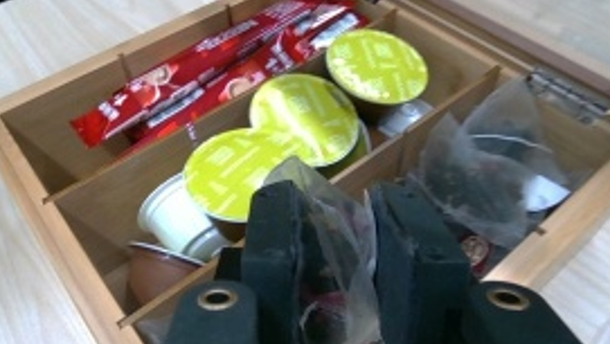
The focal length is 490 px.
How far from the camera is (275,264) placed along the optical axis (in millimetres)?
74

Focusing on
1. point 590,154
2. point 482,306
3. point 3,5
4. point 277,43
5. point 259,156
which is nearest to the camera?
point 482,306

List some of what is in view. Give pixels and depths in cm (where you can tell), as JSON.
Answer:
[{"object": "white capsule", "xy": [178, 219], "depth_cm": 22.0}, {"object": "clear tea bag", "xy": [332, 246]}]

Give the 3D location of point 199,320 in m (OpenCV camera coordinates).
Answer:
(-0.014, 0.020, 0.065)

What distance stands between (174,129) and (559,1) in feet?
0.573

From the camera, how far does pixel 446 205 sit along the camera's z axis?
20.6cm

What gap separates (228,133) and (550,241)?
13.5 cm

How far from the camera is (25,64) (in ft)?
1.242

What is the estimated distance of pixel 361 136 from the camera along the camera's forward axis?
0.238 metres

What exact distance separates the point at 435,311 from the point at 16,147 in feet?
0.691

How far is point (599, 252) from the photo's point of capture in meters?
0.265

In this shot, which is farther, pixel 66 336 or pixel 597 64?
pixel 66 336

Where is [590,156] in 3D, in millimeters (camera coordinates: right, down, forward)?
(130, -7, 226)

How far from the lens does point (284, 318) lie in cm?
7.5

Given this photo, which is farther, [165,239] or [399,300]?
[165,239]

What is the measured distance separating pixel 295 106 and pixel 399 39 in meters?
0.090

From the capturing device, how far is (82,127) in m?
0.230

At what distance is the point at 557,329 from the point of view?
0.065m
